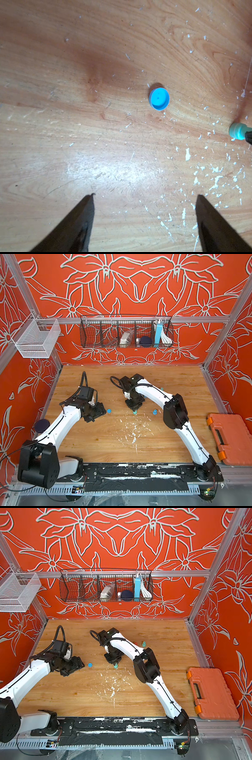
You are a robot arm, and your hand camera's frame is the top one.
<question>Find: distance between gripper tips and the blue cap @ [159, 99]. Answer in inches. Tell me briefly.</question>
<answer>The blue cap @ [159, 99] sits 4.7 inches from the gripper's fingertips.</answer>
